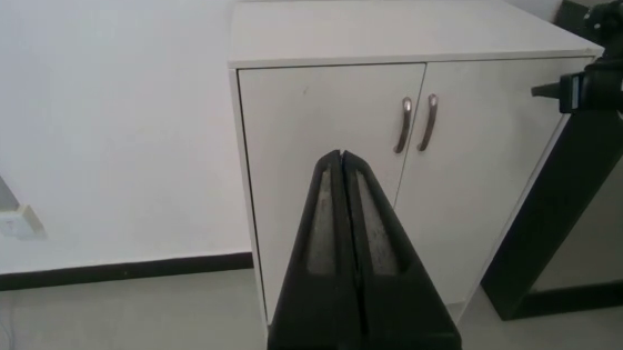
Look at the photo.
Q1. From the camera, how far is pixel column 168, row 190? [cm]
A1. ~93.9cm

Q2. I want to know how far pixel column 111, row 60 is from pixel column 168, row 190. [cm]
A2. ~34.5cm

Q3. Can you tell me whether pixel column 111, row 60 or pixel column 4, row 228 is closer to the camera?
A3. pixel column 111, row 60

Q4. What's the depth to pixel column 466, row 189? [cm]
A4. ~71.5cm

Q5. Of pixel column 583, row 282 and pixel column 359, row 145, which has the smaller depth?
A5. pixel column 359, row 145

